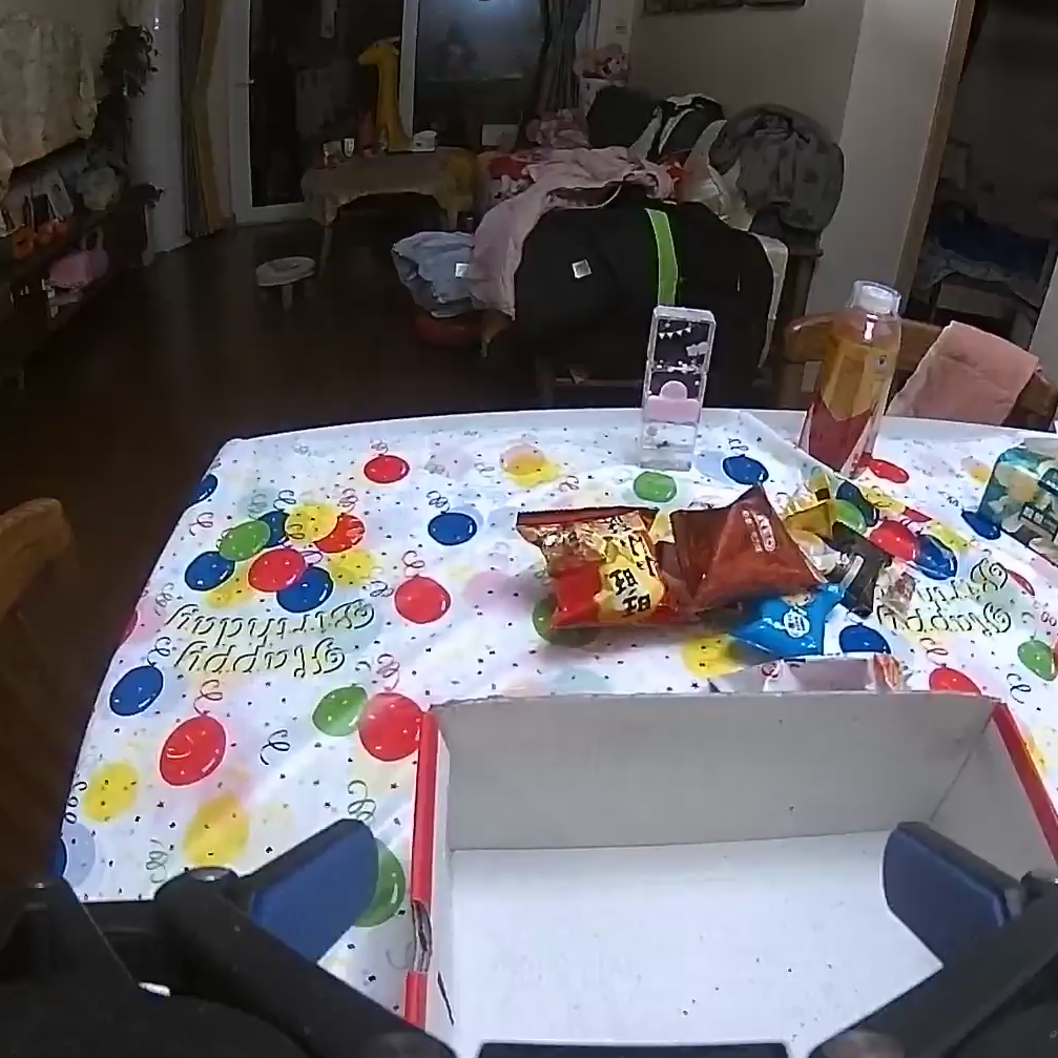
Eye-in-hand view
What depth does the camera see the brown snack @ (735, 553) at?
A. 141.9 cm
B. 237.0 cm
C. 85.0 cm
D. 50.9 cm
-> D
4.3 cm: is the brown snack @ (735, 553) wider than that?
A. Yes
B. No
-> A
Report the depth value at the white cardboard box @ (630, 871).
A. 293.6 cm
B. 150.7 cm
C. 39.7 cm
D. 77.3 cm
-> C
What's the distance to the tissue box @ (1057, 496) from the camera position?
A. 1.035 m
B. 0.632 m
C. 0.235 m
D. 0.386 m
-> B
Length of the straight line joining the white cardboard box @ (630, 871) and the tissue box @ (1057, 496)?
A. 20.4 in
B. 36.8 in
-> A
